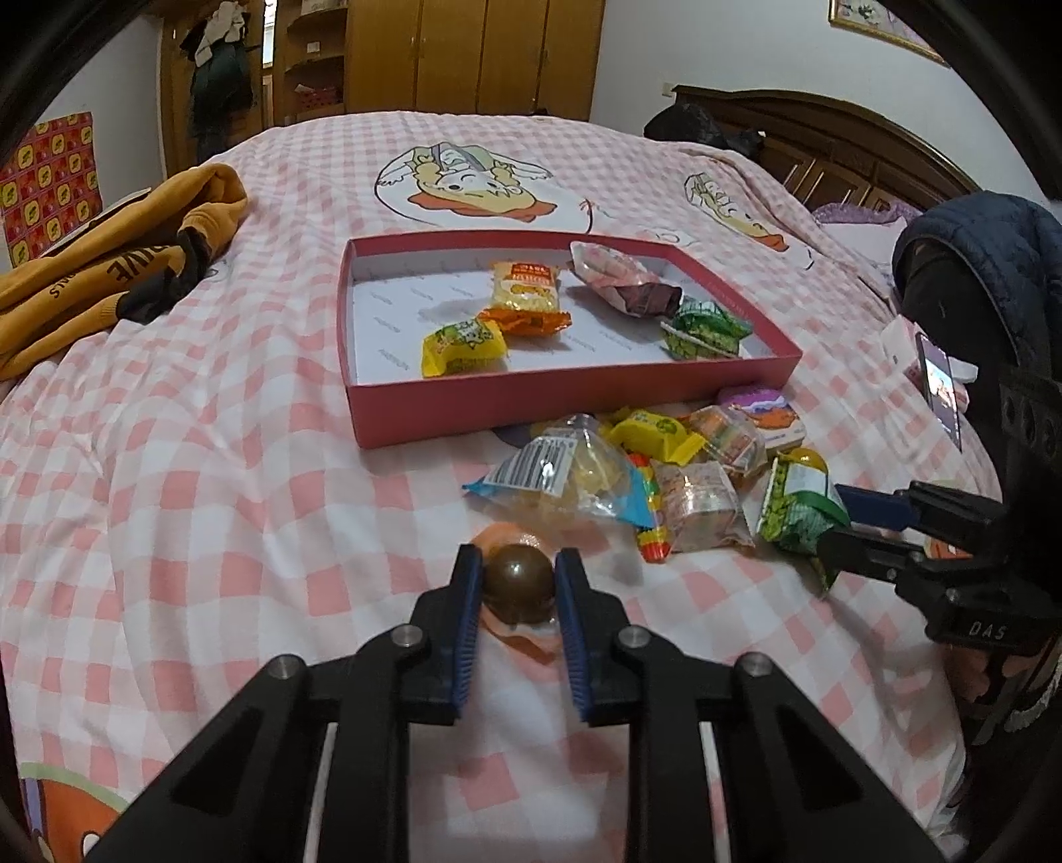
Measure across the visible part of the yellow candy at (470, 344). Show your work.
Actual span: about 4.2 cm
Edge pixels: (420, 361), (501, 335)
Span in the image = sqrt((501 - 420)^2 + (361 - 335)^2) = 85 px
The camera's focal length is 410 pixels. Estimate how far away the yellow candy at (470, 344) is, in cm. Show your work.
Distance from the camera = focal length * actual span / span in the image = 410 * 4.2 / 85 = 20.3 cm
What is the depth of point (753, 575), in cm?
14.4
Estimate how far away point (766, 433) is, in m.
0.19
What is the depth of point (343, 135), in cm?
47.8
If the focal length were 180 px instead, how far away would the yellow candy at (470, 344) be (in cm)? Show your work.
Distance from the camera = focal length * actual span / span in the image = 180 * 4.2 / 85 = 8.9 cm
